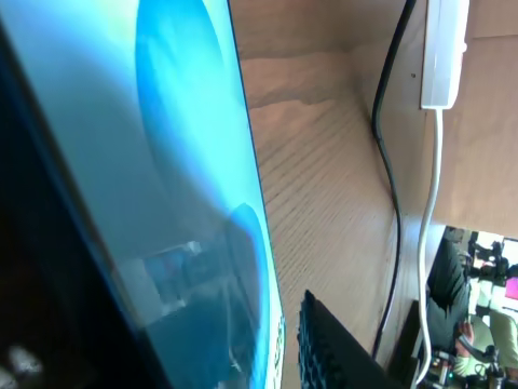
If the hand keeps moving straight where it points, how far until the fingertips are level with the white socket @ 445,54 in inches? Number only.
9.8
How much lateral travel brings the tool tip in line with the white socket @ 445,54 in inches?
6.6 to the right
Which direction, left or right, aligns the end effector with the phone @ 183,162?
left
